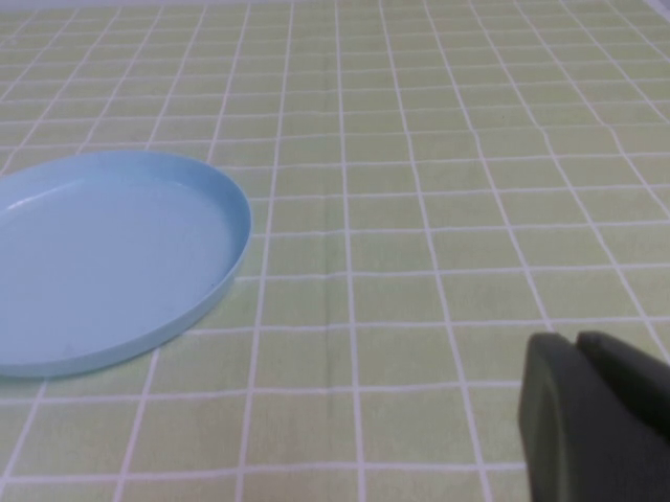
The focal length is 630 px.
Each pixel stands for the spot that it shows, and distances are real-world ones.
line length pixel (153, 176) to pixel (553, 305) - 0.257 metres
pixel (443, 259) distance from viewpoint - 0.351 metres
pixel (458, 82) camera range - 0.527 metres
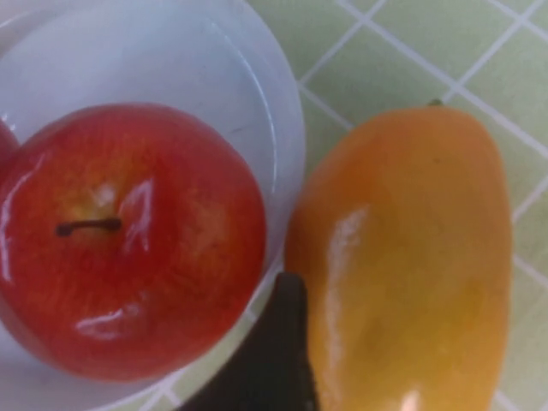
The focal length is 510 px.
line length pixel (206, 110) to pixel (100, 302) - 0.102 metres
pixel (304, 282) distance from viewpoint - 0.106 metres
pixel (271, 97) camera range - 0.199 metres
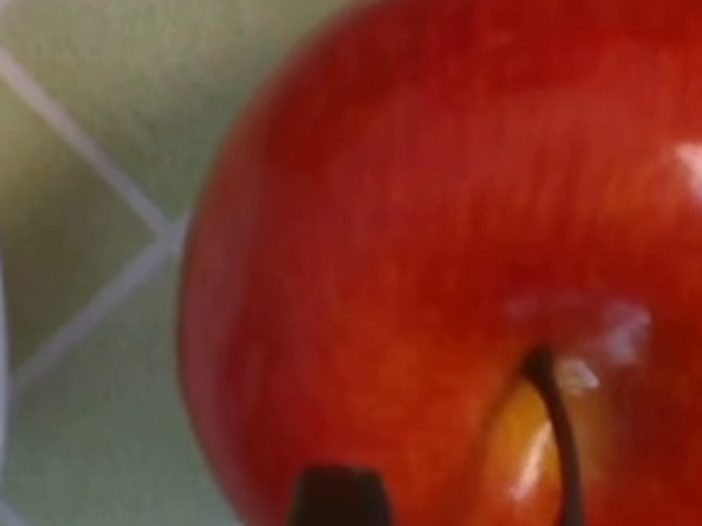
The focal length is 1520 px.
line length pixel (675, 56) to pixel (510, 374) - 0.033 metres
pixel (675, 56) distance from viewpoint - 0.142 metres
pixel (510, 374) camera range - 0.145 metres
